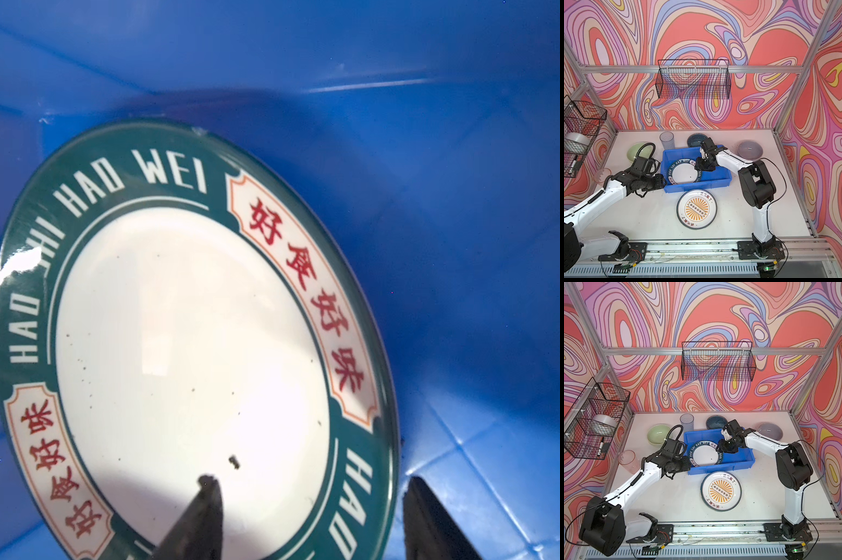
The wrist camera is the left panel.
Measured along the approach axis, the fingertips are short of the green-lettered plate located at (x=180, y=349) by 6.3 cm.
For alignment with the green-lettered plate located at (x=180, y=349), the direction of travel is left.
